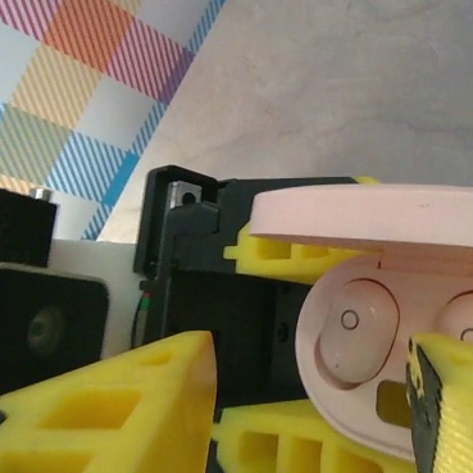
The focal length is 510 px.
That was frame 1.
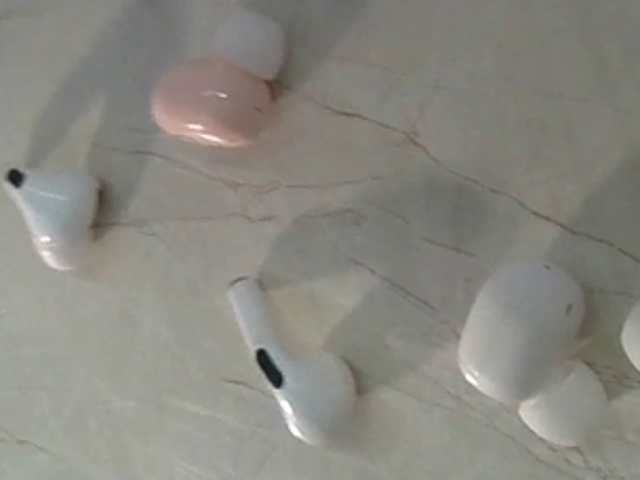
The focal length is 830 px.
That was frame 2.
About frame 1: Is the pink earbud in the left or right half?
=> Right.
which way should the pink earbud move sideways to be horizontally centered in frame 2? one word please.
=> Right.
